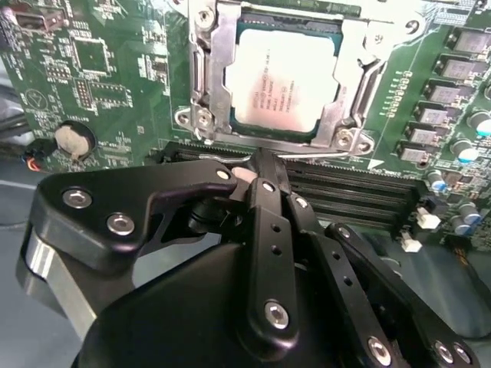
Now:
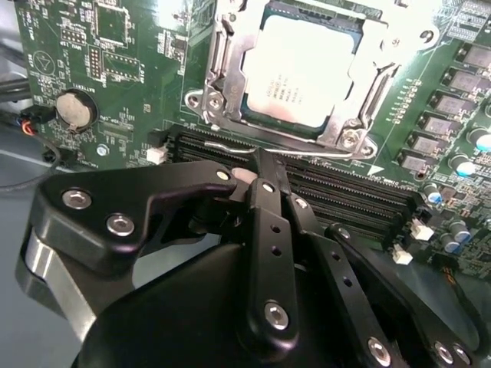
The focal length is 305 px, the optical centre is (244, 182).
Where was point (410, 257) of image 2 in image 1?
[419, 245]
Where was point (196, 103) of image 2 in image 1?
[186, 120]
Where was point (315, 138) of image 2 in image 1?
[309, 141]
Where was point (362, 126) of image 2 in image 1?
[355, 124]
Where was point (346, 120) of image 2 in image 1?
[338, 121]
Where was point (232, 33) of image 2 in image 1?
[209, 50]
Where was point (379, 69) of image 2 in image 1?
[365, 66]
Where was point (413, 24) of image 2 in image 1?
[395, 16]
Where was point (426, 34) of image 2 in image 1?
[412, 24]
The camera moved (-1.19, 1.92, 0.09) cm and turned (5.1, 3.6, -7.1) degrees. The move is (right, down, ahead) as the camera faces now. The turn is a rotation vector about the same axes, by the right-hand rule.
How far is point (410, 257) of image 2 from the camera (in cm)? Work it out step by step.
In image 1: (419, 245)
Lens distortion: small
Without the rotation = (419, 245) rotated by (-5.1, -3.6, 7.1) degrees = (388, 291)
Parallax in y = 291 - 257 = 34 px
Pixels from centre = 291 - 182 = 109 px
Depth = (focal length × move down - pixels from centre × move ahead) / parallax = (305 × 1.92 - 109 × 0.09) / 34 = (585.6 - 9.81) / 34 = 575.79 / 34 = 16.9 cm
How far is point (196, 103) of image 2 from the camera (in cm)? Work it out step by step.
In image 1: (186, 120)
Lens distortion: small
Without the rotation = (186, 120) rotated by (-5.1, -3.6, 7.1) degrees = (173, 139)
Parallax in y = 139 - 103 = 36 px
Pixels from centre = 139 - 182 = -43 px
Depth = (focal length × move down - pixels from centre × move ahead) / parallax = (305 × 1.92 - (-43) × 0.09) / 36 = (585.6 - (-3.87)) / 36 = 589.47 / 36 = 16.4 cm
